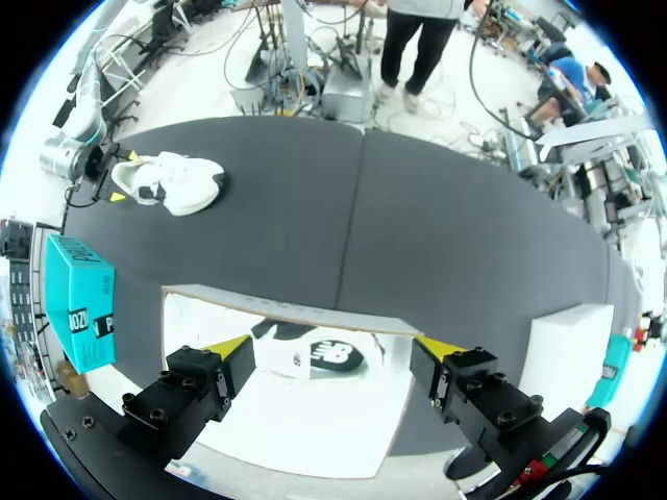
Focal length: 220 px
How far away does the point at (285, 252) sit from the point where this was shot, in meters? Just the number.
0.36

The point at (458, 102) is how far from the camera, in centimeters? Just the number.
123

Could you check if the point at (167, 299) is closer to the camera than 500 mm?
Yes

